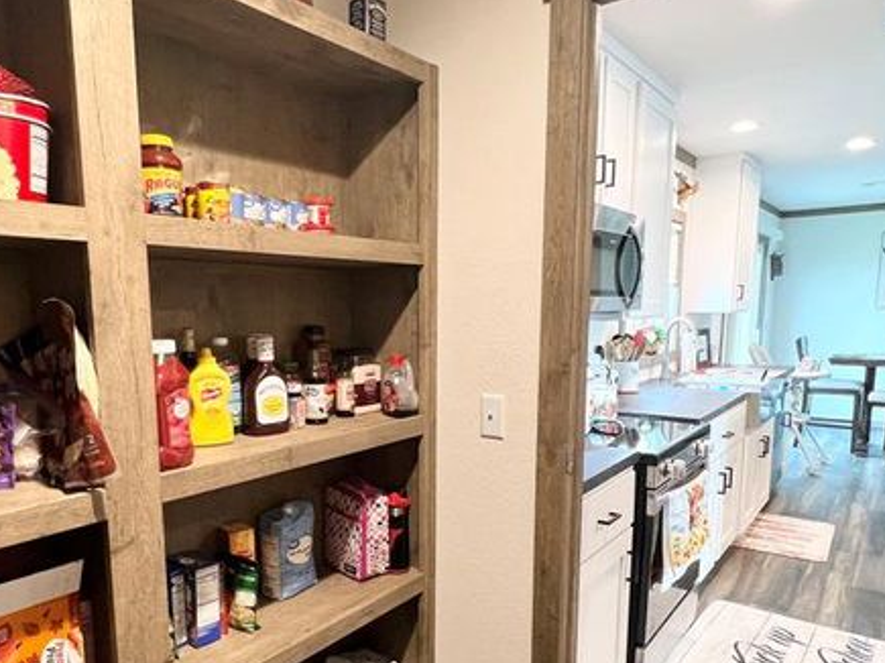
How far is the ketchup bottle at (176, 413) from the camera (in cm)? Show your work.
Edges: (167, 338), (177, 469)
True size ≈ 25.2 cm
Size in the image = sqrt((177 - 167)^2 + (469 - 338)^2) = 131 px
Focal length ≈ 630 px
Depth = focal length * true size / size in the image = 630 * 25.2 / 131 = 121.2 cm
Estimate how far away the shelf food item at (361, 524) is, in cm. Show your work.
Edges: (357, 479), (357, 581)
True size ≈ 28.3 cm
Size in the image = 581 - 479 = 102 px
Depth = focal length * true size / size in the image = 630 * 28.3 / 102 = 174.8 cm
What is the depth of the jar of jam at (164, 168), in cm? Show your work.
Edges: (161, 133), (162, 214)
True size ≈ 15.4 cm
Size in the image = sqrt((162 - 161)^2 + (214 - 133)^2) = 81 px
Depth = focal length * true size / size in the image = 630 * 15.4 / 81 = 119.8 cm
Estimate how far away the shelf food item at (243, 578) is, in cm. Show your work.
Edges: (238, 524), (247, 633)
True size ≈ 26.4 cm
Size in the image = sqrt((247 - 238)^2 + (633 - 524)^2) = 109 px
Depth = focal length * true size / size in the image = 630 * 26.4 / 109 = 152.6 cm
